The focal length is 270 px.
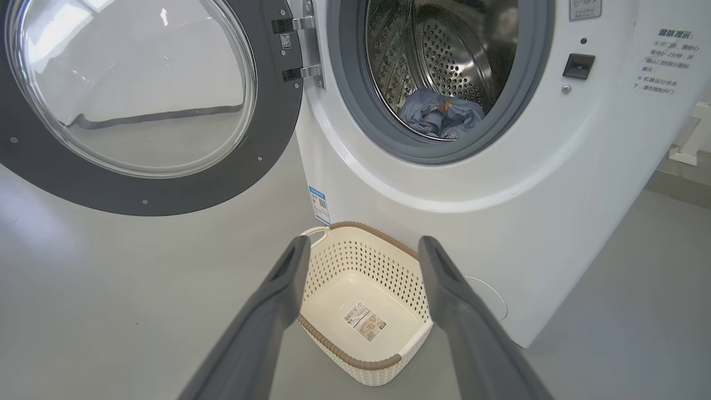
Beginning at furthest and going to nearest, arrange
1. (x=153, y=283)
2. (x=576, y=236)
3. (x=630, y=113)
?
(x=153, y=283)
(x=576, y=236)
(x=630, y=113)

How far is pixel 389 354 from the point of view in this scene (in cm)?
46.3

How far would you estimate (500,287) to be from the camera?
40.7cm

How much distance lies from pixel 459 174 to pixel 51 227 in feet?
3.968

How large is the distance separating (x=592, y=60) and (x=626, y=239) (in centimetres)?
63.5

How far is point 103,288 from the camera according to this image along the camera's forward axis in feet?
2.092

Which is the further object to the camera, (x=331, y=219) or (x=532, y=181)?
(x=331, y=219)

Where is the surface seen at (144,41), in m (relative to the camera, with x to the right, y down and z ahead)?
(-0.252, -0.190, 0.322)

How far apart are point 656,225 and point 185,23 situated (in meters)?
1.070

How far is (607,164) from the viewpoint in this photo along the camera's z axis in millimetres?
242

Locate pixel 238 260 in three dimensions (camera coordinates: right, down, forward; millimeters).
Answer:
(-282, 155, 672)

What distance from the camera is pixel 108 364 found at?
1.616 ft

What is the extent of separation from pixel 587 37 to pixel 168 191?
0.559 m

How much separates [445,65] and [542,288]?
47.1 centimetres

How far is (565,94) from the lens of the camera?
255mm

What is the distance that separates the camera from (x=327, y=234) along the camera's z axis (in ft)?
1.806

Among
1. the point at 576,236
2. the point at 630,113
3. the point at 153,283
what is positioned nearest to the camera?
the point at 630,113

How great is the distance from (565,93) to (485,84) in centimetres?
35.6

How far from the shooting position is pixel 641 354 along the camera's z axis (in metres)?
0.426

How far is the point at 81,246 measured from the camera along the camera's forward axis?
75.7 centimetres

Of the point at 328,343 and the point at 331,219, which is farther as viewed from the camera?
the point at 331,219

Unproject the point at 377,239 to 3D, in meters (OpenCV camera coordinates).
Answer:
(0.048, 0.082, 0.547)

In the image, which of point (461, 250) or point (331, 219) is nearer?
point (461, 250)
